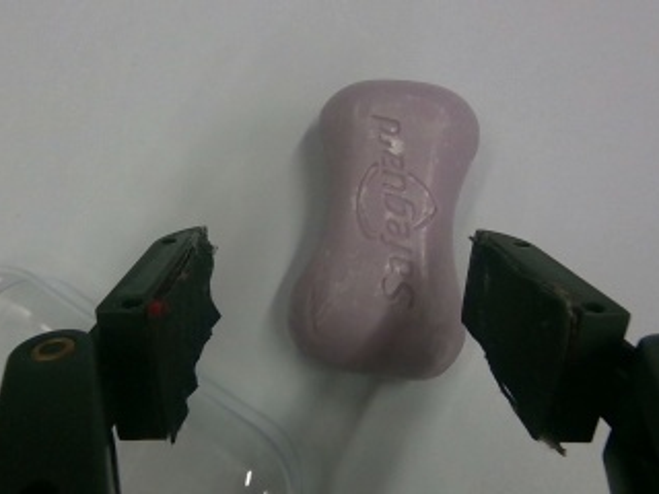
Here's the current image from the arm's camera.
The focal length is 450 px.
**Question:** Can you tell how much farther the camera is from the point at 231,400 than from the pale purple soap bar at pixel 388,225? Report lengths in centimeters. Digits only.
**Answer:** 2.1

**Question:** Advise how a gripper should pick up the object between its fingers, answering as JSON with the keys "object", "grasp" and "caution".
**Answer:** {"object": "bar of soap", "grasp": "close the fingers on both sides of its narrow middle", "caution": "grip firmly but gently, as it may be slippery and could get dented"}

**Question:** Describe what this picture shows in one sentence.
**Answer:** A pale purple bar of soap embossed with "Safeguard" lies on a white surface between two dark gripper fingers, with part of a clear plastic item at the lower left.

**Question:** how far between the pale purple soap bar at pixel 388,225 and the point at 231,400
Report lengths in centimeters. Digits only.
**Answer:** 7.8

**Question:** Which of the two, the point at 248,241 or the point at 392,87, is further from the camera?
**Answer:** point at 248,241

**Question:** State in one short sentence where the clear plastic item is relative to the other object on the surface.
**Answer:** The clear plastic item is to the lower left of the bar of soap.

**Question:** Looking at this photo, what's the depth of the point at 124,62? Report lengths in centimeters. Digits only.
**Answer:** 18.1

